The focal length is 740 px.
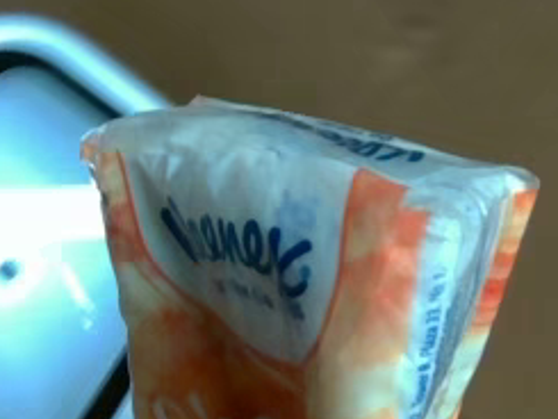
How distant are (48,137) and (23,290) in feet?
0.118

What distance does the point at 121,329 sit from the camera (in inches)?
6.95

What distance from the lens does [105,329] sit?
0.175 meters

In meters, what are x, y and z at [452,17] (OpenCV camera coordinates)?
(0.050, -0.055, 0.209)

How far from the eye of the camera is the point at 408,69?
0.227m

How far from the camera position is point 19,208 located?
0.562 feet

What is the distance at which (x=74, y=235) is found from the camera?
6.91 inches

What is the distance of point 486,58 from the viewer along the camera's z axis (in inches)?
8.39

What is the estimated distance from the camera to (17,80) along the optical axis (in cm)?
17.7

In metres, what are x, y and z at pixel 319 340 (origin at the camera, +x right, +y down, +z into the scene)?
(0.005, 0.014, 0.081)

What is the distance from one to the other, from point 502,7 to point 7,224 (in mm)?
139

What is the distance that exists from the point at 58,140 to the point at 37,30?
2.7cm

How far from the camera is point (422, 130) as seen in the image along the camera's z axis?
0.787 ft

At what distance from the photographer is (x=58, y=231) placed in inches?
6.86

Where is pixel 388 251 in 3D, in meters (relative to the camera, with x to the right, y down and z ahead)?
(0.011, 0.004, 0.076)
